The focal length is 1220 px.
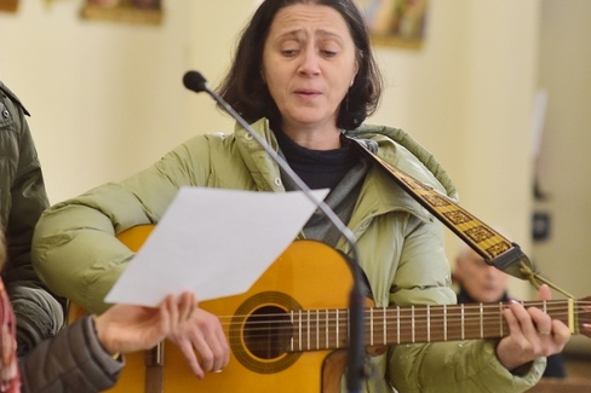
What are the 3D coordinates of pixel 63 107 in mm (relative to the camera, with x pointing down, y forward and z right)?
(-732, 9868, -1893)

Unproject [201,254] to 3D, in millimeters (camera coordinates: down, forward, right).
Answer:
(112, 2341, -181)

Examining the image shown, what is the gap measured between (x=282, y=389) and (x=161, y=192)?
1.94 feet

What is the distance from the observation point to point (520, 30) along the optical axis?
11.5m

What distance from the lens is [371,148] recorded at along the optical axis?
3.10 meters

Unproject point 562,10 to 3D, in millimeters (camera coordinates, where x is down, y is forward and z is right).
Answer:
(-1840, 12126, 2632)

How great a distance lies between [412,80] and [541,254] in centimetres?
220

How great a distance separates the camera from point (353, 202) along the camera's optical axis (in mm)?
3007

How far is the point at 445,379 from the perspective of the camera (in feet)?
9.36

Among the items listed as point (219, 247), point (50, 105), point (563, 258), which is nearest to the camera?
point (219, 247)

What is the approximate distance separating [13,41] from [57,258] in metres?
7.02

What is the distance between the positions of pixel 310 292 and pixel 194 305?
53cm

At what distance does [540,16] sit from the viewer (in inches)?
479

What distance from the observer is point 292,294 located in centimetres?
290

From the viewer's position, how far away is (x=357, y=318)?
7.71ft

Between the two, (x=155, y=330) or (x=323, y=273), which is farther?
(x=323, y=273)

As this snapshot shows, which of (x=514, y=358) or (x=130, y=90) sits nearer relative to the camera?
(x=514, y=358)

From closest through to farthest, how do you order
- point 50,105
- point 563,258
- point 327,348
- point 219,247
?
1. point 219,247
2. point 327,348
3. point 50,105
4. point 563,258

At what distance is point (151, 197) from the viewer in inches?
120

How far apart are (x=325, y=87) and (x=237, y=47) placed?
0.33 m

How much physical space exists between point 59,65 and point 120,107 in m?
0.65

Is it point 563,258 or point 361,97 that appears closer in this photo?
point 361,97

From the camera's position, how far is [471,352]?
9.31 feet
